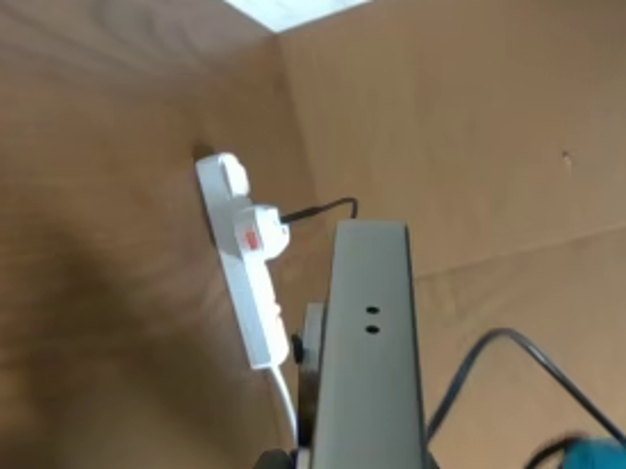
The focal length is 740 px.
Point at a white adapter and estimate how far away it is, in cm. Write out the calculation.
Pixel: (251, 237)
Opposite edges: (228, 153), (286, 357)
Apparent size = sqrt((286 - 228)^2 + (357 - 153)^2) = 212 px
Real size: about 20.8 cm
Depth = focal length * real size / apparent size = 740 * 20.8 / 212 = 72.6 cm
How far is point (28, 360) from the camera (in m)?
0.404
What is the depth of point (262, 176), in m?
0.904
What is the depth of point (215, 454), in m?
0.588
